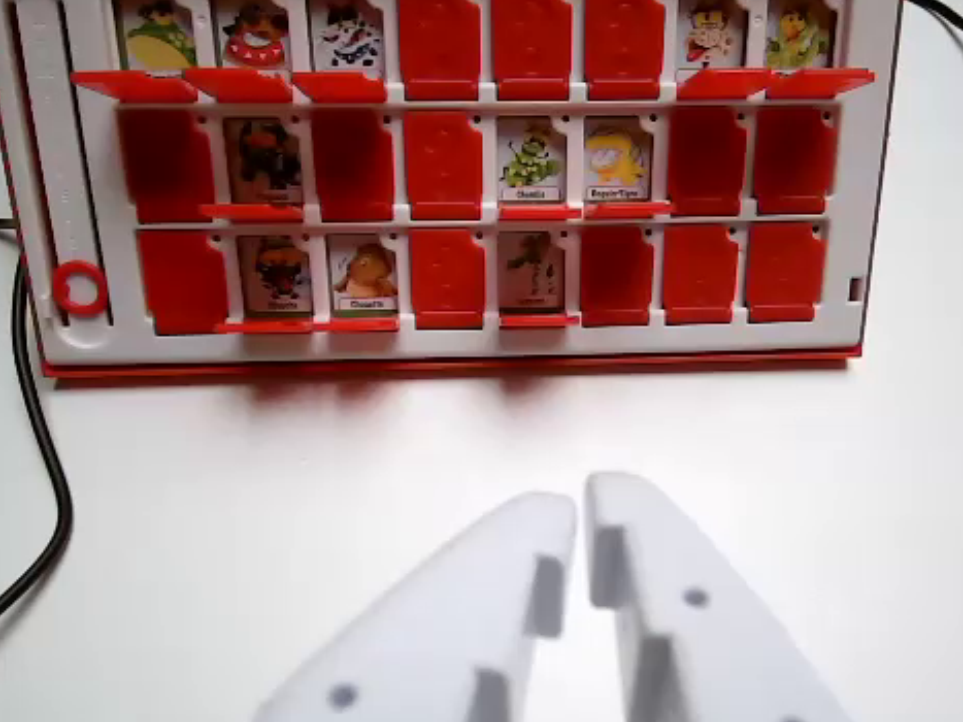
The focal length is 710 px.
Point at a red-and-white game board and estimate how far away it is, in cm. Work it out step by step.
Position in the image: (448, 161)
Edges: (11, 165), (881, 165)
Span in pixels = 881 - 11 = 870 px
Actual span ~ 30.6 cm
Distance from the camera = focal length * actual span / span in pixels = 710 * 30.6 / 870 = 25.0 cm
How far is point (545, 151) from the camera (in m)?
0.257
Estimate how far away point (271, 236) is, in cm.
26.1
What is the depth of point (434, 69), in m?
0.244
